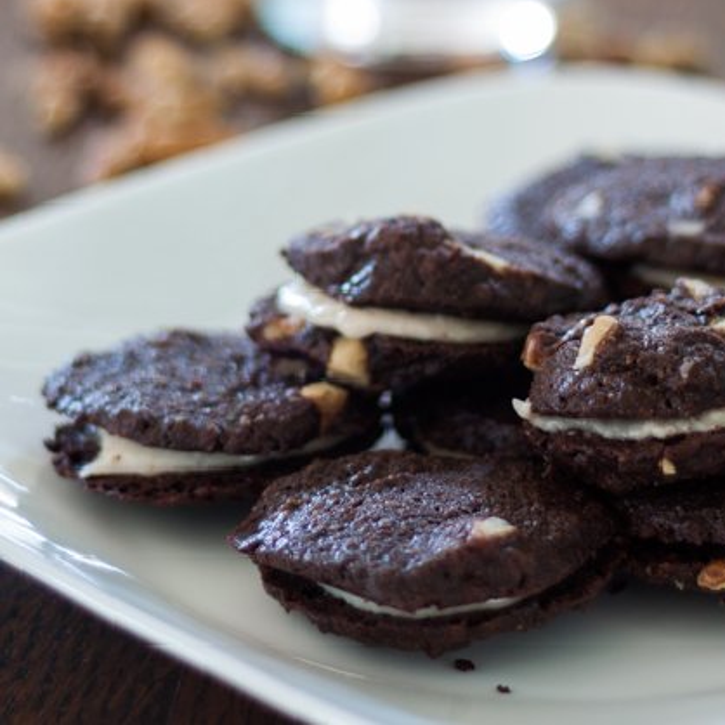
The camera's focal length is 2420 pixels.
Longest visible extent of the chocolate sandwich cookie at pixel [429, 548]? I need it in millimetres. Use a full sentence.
Tip to tip, the chocolate sandwich cookie at pixel [429, 548] measures about 60 mm.
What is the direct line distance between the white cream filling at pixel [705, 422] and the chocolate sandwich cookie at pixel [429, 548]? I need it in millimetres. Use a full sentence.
The actual distance between the white cream filling at pixel [705, 422] and the chocolate sandwich cookie at pixel [429, 548] is close to 47 mm.
